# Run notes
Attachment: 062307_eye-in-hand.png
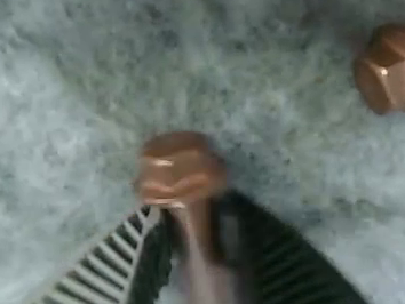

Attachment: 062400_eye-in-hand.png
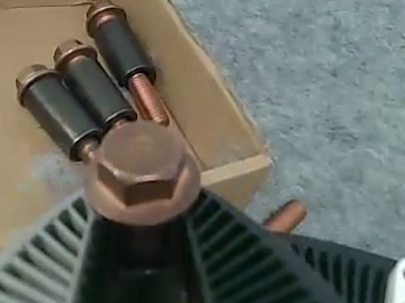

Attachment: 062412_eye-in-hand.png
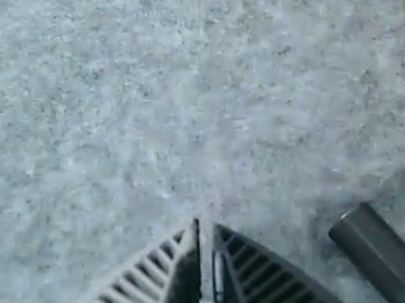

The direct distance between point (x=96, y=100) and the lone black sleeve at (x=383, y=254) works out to 0.12 meters.
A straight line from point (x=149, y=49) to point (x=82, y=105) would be 0.03 meters long.
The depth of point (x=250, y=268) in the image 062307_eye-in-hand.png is 0.10 meters.
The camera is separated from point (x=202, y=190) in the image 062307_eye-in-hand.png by 0.11 meters.
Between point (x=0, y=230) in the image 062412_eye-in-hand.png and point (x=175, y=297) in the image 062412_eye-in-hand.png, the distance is 0.10 meters.
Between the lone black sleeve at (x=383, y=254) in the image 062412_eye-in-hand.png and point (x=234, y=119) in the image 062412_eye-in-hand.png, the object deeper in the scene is point (x=234, y=119) in the image 062412_eye-in-hand.png.
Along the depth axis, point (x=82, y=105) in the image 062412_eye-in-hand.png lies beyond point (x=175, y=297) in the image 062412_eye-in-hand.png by 0.09 meters.
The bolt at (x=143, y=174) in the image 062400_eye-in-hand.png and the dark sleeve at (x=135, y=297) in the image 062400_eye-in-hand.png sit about 0.03 meters from each other.
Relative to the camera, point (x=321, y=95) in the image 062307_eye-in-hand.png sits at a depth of 0.10 meters.
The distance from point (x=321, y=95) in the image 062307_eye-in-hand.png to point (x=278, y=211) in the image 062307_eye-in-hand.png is 0.03 meters.
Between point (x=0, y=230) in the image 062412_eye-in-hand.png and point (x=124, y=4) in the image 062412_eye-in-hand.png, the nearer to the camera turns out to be point (x=0, y=230) in the image 062412_eye-in-hand.png.
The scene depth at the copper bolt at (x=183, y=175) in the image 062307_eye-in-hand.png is 0.10 meters.
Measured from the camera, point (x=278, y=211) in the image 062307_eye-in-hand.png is 0.11 meters away.
